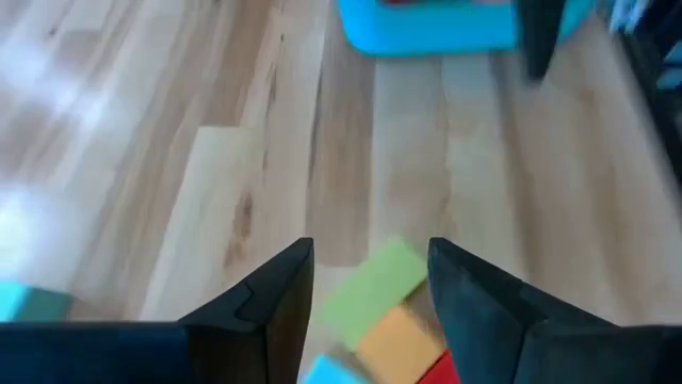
Input: hmm, the green block at pixel x=389, y=275... left of my hand or right?
Output: right
Input: Q: lateral offset of the orange block at pixel x=399, y=352 from the end effector's fingertips. Answer in centimeters.
Output: 1.5 to the right
Input: Give me the depth of the green block at pixel x=389, y=275. Answer in centimeters. Just the number.
Output: 18.6
Input: Would moving the gripper 5 cm in its pointing direction leave it still before the orange block at pixel x=399, y=352? Return a boolean.
Output: false
